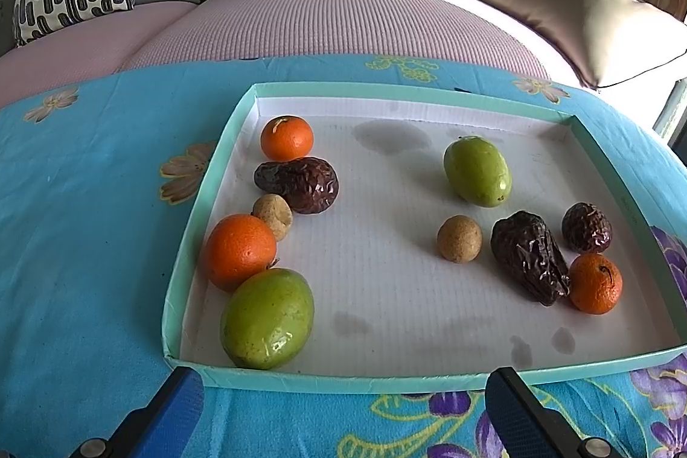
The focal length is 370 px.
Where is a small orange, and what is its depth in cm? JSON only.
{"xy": [288, 136], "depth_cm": 23.2}
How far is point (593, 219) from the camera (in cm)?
19.1
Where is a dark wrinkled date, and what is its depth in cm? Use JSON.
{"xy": [523, 244], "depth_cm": 18.0}
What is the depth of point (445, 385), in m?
0.15
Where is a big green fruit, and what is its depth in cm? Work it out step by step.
Position in the image: (268, 318)
Endpoints: (221, 318), (313, 318)
Size in the image = 313 − 221 = 92 px
Actual size ≈ 3.9 cm
Depth = focal length × actual size ÷ size in the image = 370 × 3.9 ÷ 92 = 15.7 cm
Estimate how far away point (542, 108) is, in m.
0.28
